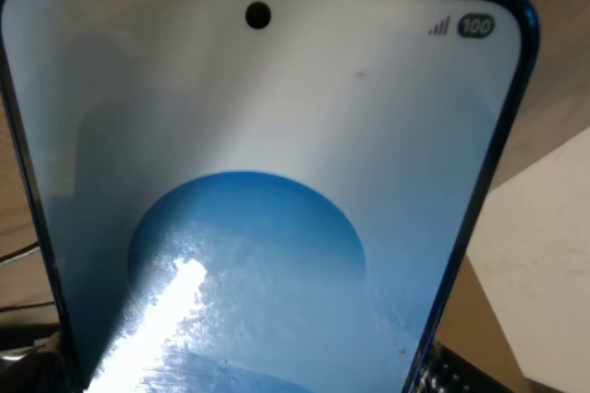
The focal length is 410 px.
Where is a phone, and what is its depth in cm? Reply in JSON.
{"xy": [259, 128], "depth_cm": 6.2}
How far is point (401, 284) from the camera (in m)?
0.073
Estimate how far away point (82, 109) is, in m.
0.062
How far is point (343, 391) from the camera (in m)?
0.086
